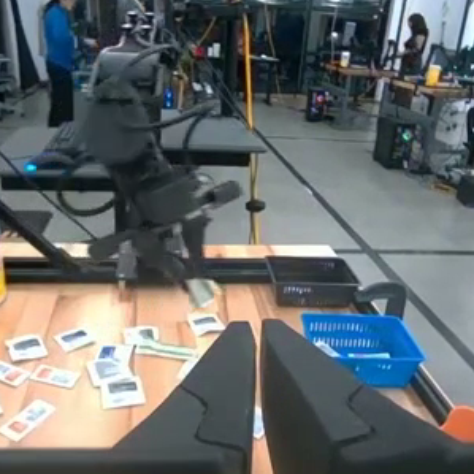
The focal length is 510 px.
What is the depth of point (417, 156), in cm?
507.9
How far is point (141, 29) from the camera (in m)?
0.66
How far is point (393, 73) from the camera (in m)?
5.42
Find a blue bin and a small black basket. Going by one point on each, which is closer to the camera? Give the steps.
Blue bin: pixel (352, 332), depth ≈ 78.0 cm
Small black basket: pixel (314, 282), depth ≈ 88.9 cm
Comparison: 78.0 < 88.9
Closer: blue bin
